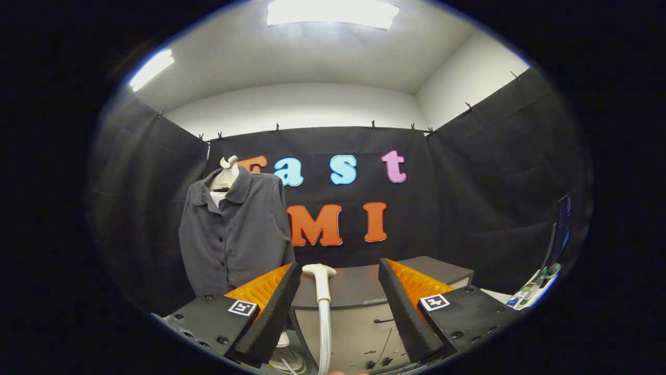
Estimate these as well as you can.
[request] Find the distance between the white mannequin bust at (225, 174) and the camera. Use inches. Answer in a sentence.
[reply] The distance between the lens and the white mannequin bust at (225, 174) is 21.2 in.
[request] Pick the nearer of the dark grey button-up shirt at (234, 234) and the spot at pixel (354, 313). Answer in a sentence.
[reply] The nearer to the camera, of the dark grey button-up shirt at (234, 234) and the spot at pixel (354, 313), is the spot at pixel (354, 313).
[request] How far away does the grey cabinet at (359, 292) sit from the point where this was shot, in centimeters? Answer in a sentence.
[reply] Measured from the camera, the grey cabinet at (359, 292) is 42.5 cm away.
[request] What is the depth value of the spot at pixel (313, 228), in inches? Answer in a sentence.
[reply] From where the picture was taken, the spot at pixel (313, 228) is about 46.5 in away.
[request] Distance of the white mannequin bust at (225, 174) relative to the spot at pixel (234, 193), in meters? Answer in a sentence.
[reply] The white mannequin bust at (225, 174) lies at a distance from the spot at pixel (234, 193) of about 0.140 m.
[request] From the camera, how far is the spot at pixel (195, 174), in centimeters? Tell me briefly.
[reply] The depth of the spot at pixel (195, 174) is 104.5 cm.
